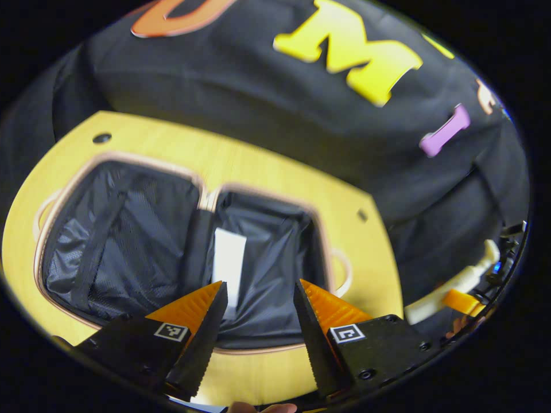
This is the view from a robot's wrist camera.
### In this photo, does the wooden table at 256,166 lie less than 40 inches from the point the shot was taken from? Answer yes or no.
Yes.

### Tell me the distance from the viewpoint to the spot at 298,95. Answer in inches. Roughly is fine.
14 inches.

### Give me the range from the camera to the spot at 252,98. Answer in inches. Roughly is fine.
Depth: 14 inches.

### Identify whichever of the spot at 344,137 and the spot at 366,208 lies farther from the camera.
The spot at 366,208 is deeper.

### What's the depth of the spot at 363,84 in this frame? Answer in inches. Roughly is fine.
It's about 12 inches away.

### What's the camera's distance to the spot at 232,133? Answer in inches. Roughly is fine.
It's 18 inches away.

